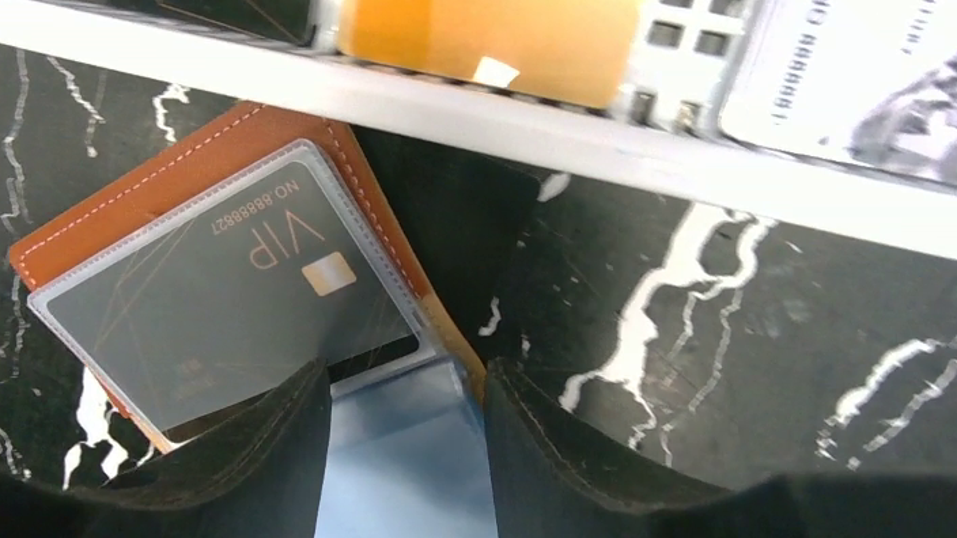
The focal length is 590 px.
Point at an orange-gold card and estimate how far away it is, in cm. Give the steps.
Pixel: (521, 26)
Opposite edges: (339, 34), (634, 34)
Size in pixels = 634 - 339 = 295 px
Actual size ≈ 5.8 cm
Depth = focal length * actual size / size in pixels = 590 * 5.8 / 295 = 11.6 cm
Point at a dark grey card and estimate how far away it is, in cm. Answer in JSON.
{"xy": [245, 294], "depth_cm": 14.6}
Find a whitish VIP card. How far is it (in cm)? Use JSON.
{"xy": [862, 78], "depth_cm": 10.6}
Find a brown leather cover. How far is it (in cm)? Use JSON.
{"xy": [253, 131], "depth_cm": 13.4}
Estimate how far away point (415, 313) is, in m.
0.145
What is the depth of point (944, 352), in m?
0.130
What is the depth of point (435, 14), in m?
0.117
